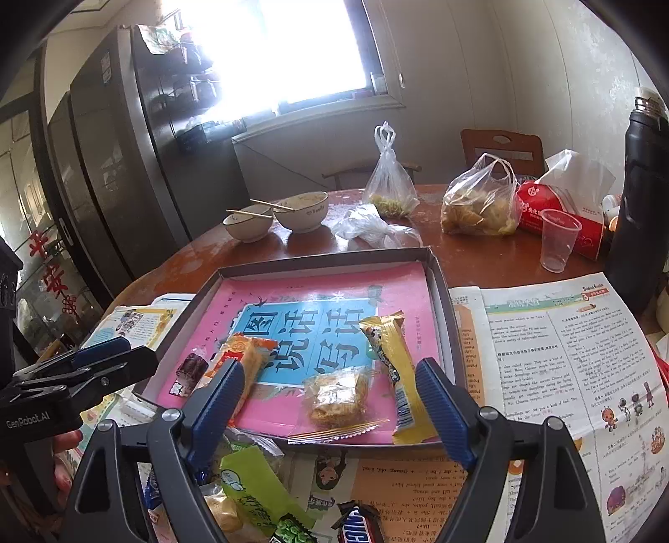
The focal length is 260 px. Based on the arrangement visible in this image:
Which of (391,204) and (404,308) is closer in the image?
(404,308)

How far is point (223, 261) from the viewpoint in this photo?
48.3cm

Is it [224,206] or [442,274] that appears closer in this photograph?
[442,274]

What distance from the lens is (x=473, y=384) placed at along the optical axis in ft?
0.598

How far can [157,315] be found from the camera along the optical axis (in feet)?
1.218

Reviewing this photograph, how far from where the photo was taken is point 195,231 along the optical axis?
36.98 inches

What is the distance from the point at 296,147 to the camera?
1.176 meters

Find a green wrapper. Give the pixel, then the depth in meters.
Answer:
(250, 480), 0.119 meters

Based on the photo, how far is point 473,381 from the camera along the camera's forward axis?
18.5cm

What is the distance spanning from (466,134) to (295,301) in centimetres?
106.0

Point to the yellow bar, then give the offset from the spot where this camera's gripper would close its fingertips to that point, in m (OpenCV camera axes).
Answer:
[395,371], offset (0.044, 0.019, 0.041)

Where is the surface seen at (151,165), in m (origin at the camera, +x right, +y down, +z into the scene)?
(-0.656, -0.463, 0.678)

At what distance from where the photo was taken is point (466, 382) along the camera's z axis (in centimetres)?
14.9

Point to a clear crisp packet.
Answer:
(336,396)

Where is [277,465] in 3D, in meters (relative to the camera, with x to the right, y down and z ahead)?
(-0.034, 0.110, 0.134)

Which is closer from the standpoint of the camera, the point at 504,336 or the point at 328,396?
the point at 328,396

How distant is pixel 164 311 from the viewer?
1.226ft

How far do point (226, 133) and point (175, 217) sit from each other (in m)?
0.432

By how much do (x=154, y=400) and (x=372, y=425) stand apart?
231 millimetres

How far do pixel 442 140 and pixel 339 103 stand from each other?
1.754ft
